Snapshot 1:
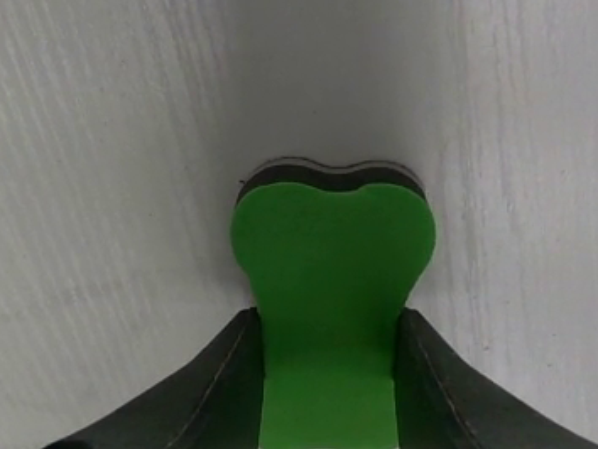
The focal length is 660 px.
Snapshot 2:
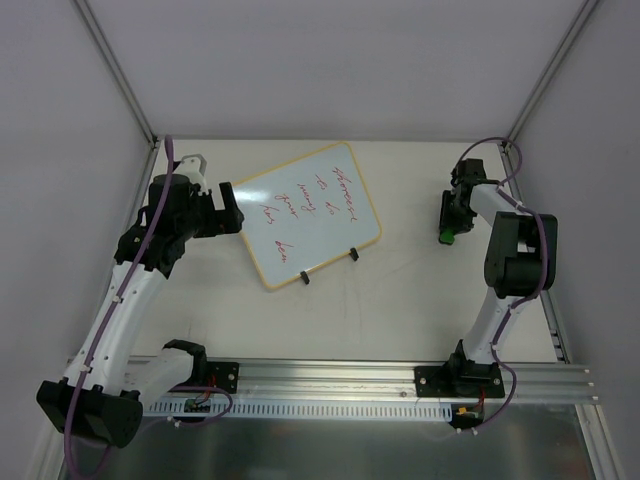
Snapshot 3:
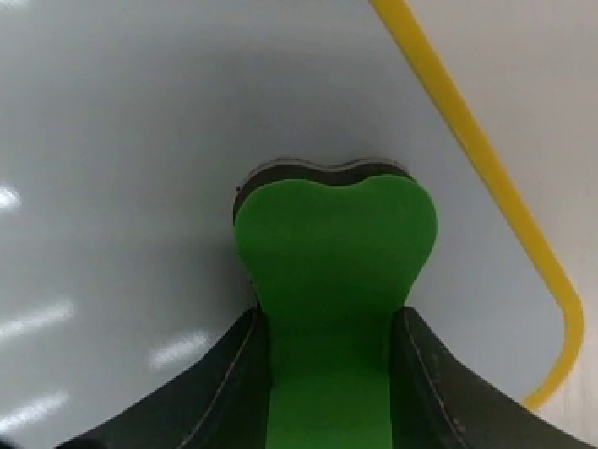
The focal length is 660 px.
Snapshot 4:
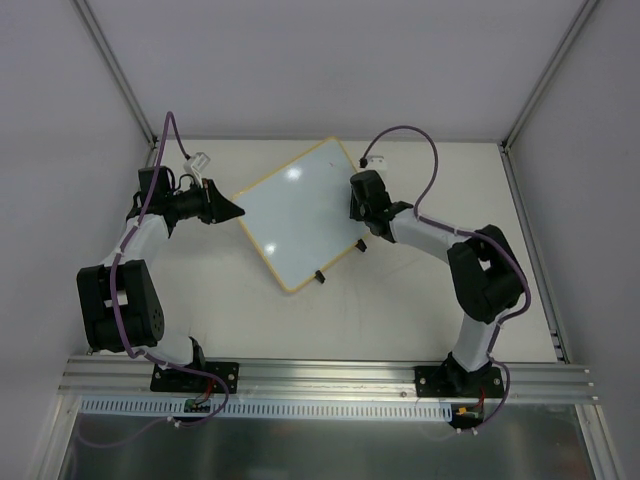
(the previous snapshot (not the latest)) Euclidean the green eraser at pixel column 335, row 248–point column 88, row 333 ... 10 centimeters
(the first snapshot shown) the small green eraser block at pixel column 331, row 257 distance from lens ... 13 centimeters
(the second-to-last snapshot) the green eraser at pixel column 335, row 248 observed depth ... 14 centimeters
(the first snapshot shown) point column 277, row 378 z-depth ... 15 centimeters
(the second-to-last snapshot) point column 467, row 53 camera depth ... 22 centimeters
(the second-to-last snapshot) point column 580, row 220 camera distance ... 21 centimeters
